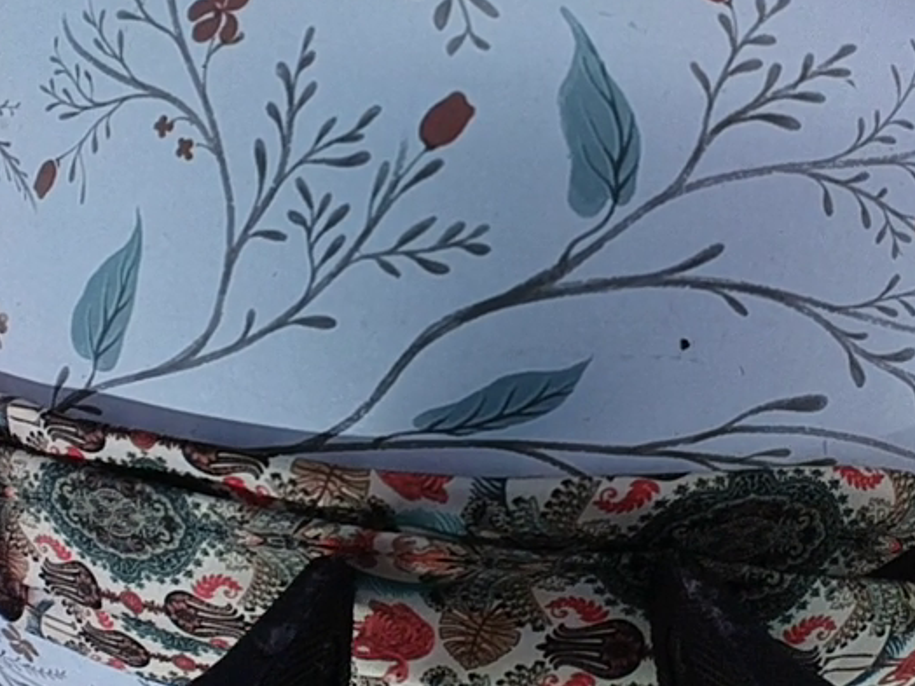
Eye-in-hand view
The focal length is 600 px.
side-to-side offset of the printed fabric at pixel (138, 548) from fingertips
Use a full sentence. Relative to the jaws, the side-to-side position of the printed fabric at pixel (138, 548) is 2.8 in left.
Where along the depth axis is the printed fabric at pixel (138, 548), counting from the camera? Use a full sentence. The printed fabric at pixel (138, 548) has a depth from the camera of 3.7 in.
